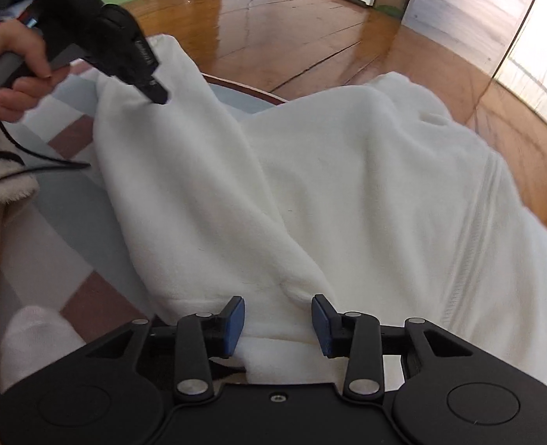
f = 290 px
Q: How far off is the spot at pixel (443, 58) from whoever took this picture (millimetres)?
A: The spot at pixel (443, 58) sits about 726 mm away.
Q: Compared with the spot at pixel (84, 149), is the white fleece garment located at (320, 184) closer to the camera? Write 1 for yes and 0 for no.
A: 1
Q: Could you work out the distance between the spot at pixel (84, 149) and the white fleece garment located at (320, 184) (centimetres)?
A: That's roughly 27.6 cm.
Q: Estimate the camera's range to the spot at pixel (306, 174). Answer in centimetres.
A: Around 22.9 cm.
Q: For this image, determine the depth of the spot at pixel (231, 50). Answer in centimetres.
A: Depth: 48.6 cm.
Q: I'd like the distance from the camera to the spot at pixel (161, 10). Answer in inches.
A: Depth: 25.5 in.
